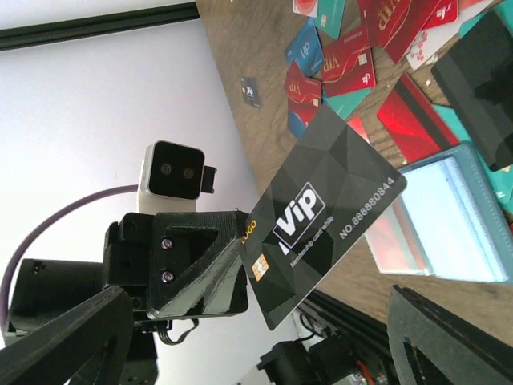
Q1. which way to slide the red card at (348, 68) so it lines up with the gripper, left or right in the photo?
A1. left

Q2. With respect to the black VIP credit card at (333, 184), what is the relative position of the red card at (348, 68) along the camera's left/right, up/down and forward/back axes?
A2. 6.3 centimeters to the right; 12.1 centimeters up; 19.2 centimeters forward

